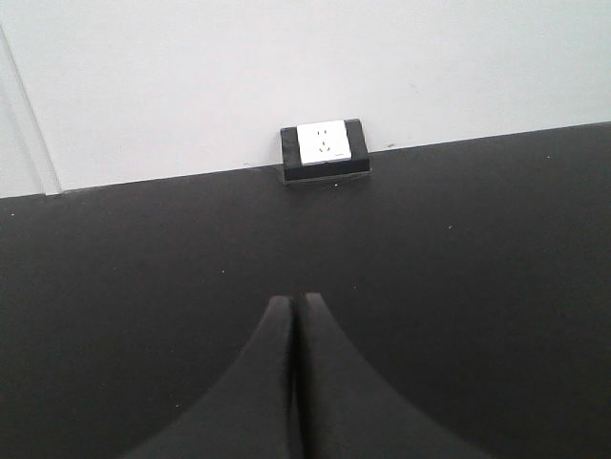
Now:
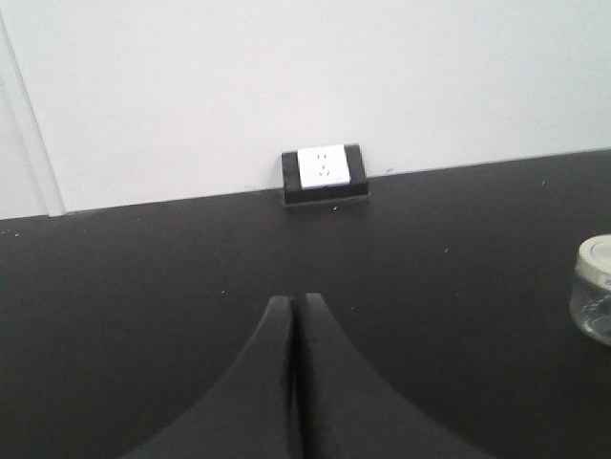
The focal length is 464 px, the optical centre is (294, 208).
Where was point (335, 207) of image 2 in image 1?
[336, 184]
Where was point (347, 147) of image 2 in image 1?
[347, 123]
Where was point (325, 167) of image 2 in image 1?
[325, 143]
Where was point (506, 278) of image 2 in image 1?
[511, 258]
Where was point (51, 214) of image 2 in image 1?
[46, 193]
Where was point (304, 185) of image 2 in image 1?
[303, 162]
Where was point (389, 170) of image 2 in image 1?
[391, 145]
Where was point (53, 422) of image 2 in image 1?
[52, 408]
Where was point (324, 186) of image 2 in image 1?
[324, 163]
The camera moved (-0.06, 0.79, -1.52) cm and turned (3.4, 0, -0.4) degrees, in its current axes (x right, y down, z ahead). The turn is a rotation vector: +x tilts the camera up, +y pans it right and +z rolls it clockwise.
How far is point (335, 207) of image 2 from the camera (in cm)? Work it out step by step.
Same point in image 1: (336, 184)
Lens distortion: small
Corrected for the turn = (336, 184) rotated by (-3.4, 0, 0.4) degrees = (336, 212)
Parallax in y = 212 - 207 = 5 px, too small to triangulate
Depth: about 77.7 cm
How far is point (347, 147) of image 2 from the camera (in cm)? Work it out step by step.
Same point in image 1: (347, 123)
Lens distortion: small
Corrected for the turn = (347, 123) rotated by (-3.4, 0, 0.4) degrees = (347, 152)
Parallax in y = 152 - 147 = 5 px, too small to triangulate
Depth: about 85.2 cm
